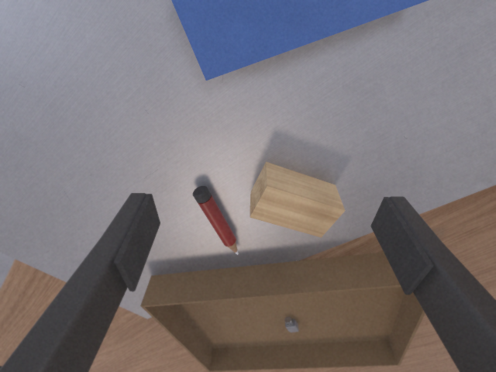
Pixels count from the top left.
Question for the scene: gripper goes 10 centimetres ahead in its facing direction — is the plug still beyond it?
no

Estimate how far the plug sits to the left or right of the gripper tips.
right 5 centimetres

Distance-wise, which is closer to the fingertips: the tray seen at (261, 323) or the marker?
the marker

